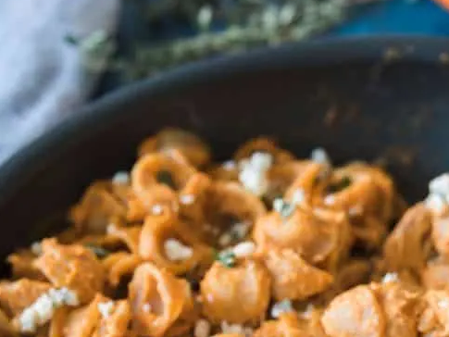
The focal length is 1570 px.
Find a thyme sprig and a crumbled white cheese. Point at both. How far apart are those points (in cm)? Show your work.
Thyme sprig: pixel (236, 1), depth ≈ 64.7 cm
Crumbled white cheese: pixel (45, 308), depth ≈ 49.2 cm
Gap in the image plane ≈ 14.6 cm
Depth gap = 64.7 - 49.2 = 15.5 cm
Total distance = √(gap in the image plane² + depth gap²) = √(14.6² + 15.5²) = 21.3 cm
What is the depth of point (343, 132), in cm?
54.9
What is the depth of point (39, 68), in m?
0.592
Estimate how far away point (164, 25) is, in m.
0.643
